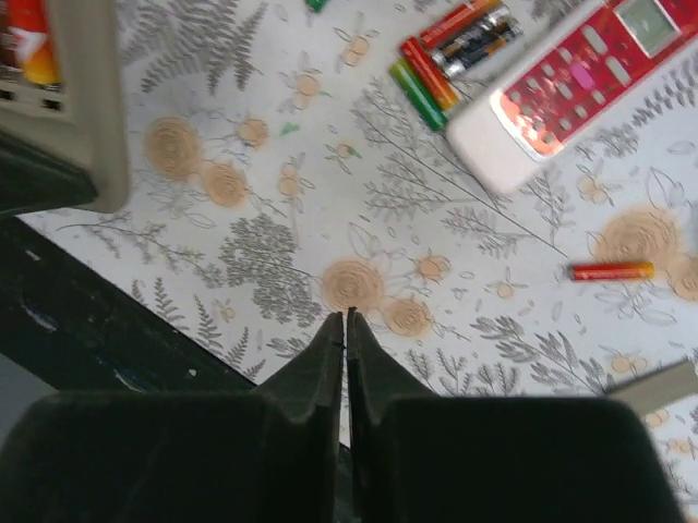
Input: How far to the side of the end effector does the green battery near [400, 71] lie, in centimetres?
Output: Right by 2.8 cm.
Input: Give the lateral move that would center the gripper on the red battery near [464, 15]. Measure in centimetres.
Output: Right by 6.0 cm.
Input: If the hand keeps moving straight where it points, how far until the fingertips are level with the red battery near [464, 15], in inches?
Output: Roughly 6.2 in.
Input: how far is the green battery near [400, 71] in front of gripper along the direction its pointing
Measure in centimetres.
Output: Roughly 14.7 cm.
